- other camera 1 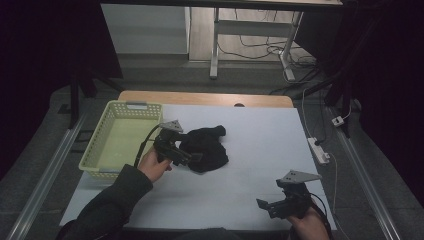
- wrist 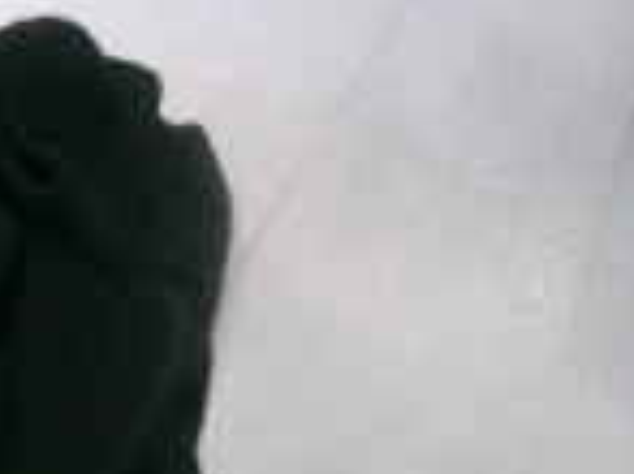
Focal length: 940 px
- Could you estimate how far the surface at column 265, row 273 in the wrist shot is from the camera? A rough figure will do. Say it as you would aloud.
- twenty-five centimetres
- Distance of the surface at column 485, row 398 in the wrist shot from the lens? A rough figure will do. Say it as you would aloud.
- twenty-six centimetres
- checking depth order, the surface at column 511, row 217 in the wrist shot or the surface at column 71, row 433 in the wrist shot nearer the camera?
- the surface at column 71, row 433 in the wrist shot
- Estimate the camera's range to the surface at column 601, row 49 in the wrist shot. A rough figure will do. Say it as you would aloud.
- thirty-eight centimetres
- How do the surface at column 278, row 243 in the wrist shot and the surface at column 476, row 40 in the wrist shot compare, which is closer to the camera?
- the surface at column 278, row 243 in the wrist shot
